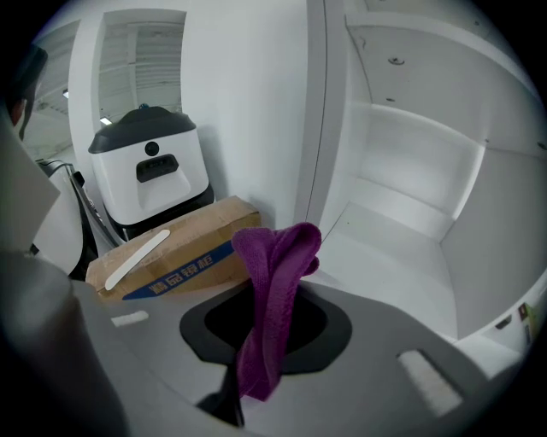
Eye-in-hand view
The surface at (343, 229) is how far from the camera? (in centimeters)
approximately 20.9 centimeters

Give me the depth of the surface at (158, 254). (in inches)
approximately 10.2 inches

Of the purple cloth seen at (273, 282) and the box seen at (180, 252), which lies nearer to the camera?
the purple cloth

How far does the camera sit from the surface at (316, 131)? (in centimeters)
approximately 8.5 centimeters

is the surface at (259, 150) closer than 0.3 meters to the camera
no

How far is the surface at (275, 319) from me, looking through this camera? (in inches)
approximately 2.7 inches

